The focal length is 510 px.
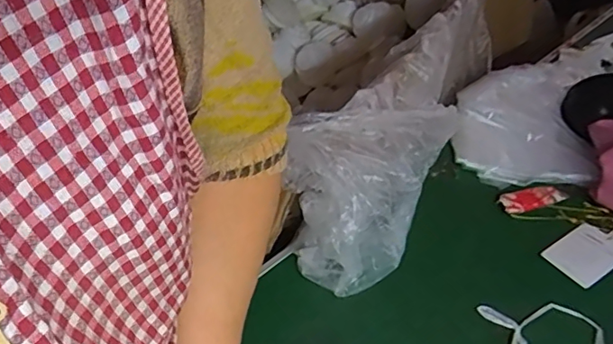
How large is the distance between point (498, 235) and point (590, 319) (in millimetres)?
112

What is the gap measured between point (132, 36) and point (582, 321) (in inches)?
19.61

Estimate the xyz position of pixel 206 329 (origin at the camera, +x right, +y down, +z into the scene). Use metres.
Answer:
(-0.065, 0.102, 0.317)

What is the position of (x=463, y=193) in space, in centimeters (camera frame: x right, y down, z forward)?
(17.5, 2.7, 63.9)

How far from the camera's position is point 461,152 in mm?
662

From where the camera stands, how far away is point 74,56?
0.177 m

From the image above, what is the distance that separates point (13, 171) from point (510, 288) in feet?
1.611

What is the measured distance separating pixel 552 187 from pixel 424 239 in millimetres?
163

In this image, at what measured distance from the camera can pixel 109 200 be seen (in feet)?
0.641

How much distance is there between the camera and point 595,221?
0.602 meters

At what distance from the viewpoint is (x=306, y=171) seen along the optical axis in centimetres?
52.8

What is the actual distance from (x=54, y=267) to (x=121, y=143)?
5.7cm

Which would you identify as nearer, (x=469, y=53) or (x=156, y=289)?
(x=156, y=289)

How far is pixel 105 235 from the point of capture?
19.9 cm

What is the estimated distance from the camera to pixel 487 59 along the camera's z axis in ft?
2.772

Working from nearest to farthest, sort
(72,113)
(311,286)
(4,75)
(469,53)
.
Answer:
(4,75) < (72,113) < (311,286) < (469,53)

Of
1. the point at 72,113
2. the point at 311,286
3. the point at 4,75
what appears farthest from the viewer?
the point at 311,286

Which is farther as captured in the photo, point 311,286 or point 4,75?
point 311,286

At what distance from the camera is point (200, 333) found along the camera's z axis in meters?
0.314

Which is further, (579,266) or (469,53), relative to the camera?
(469,53)

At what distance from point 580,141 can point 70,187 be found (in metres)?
0.629

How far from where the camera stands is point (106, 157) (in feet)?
0.633

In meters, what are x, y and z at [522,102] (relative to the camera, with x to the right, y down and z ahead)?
(0.262, -0.084, 0.722)
